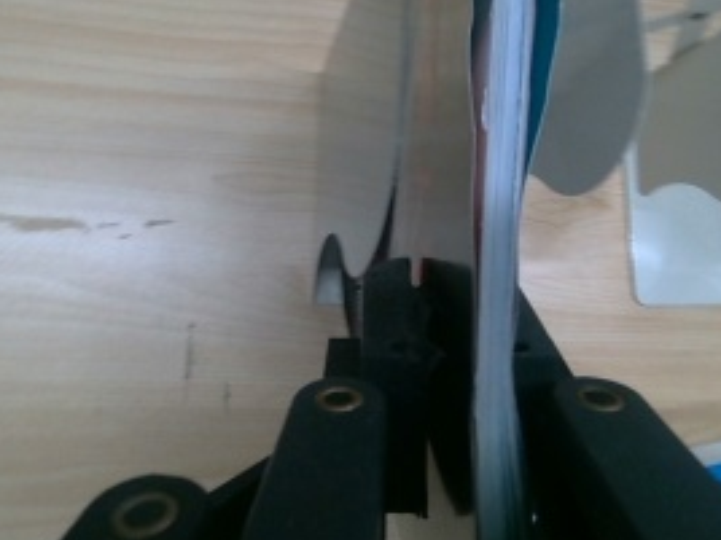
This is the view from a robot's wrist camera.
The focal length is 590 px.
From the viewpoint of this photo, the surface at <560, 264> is 37 cm away.
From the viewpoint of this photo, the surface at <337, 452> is 6 cm away.
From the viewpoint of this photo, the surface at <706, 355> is 39 cm away.
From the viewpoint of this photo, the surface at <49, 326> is 30 cm away.
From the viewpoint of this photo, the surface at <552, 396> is 7 cm away.
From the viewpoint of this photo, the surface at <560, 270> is 37 cm away.
